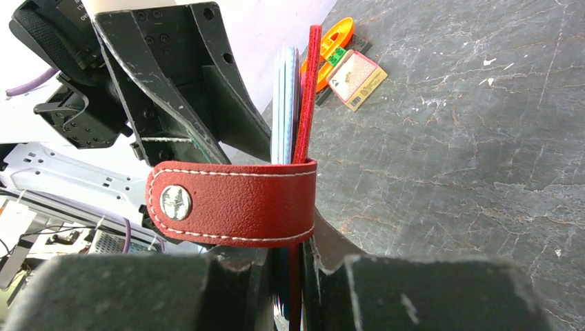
- What's the camera depth reading for the spot at (423, 27)?
[A] 0.18 m
[B] 0.12 m
[C] 0.38 m
[D] 0.26 m
- [C]
- Which object lies further away from the lens, the spot at (32, 64) or the spot at (365, 189)?
[A] the spot at (32, 64)
[B] the spot at (365, 189)
- [A]
- How far back from the spot at (187, 216) is the spot at (376, 238) along the optical axis?
[A] 0.20 m
[B] 0.33 m
[C] 0.13 m
- [A]
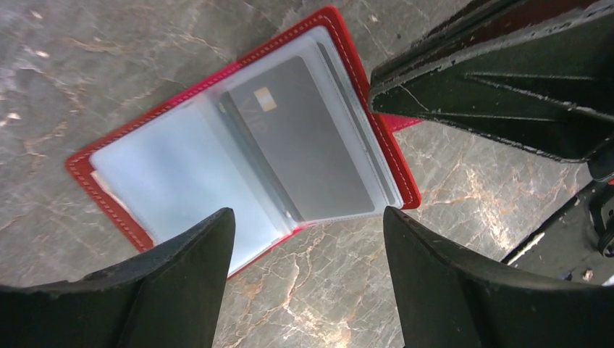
- What's the camera depth reading for the spot at (430, 72)?
[A] 0.11 m
[B] 0.05 m
- [A]
- Which object lies further away from the lens, the spot at (440, 159) or the spot at (497, 71)?
[A] the spot at (440, 159)
[B] the spot at (497, 71)
- [A]
- How far back from the spot at (462, 82) is the spot at (274, 93) along the optical axis?
[A] 0.05 m
[B] 0.07 m
[C] 0.04 m
- [C]
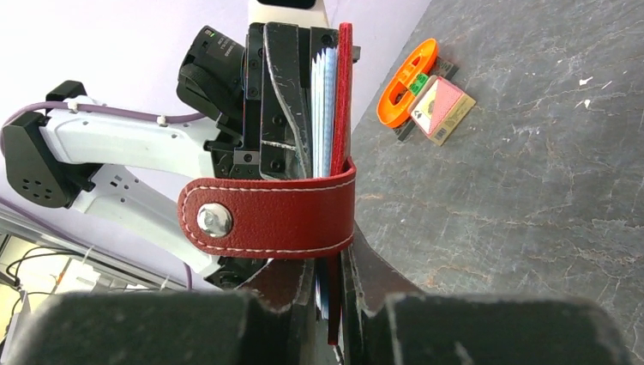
- What's the camera depth reading for the spot at (628, 197)?
[A] 0.04 m
[B] 0.22 m
[C] 0.07 m
[D] 0.12 m
- [B]
- Which object lies further away from the lens, the spot at (176, 41) or the spot at (448, 166)?
[A] the spot at (448, 166)
[B] the spot at (176, 41)
- [B]
- How far back from the spot at (587, 244) is the spot at (475, 290) along the optical axis?
[A] 0.06 m
[B] 0.04 m
- [A]
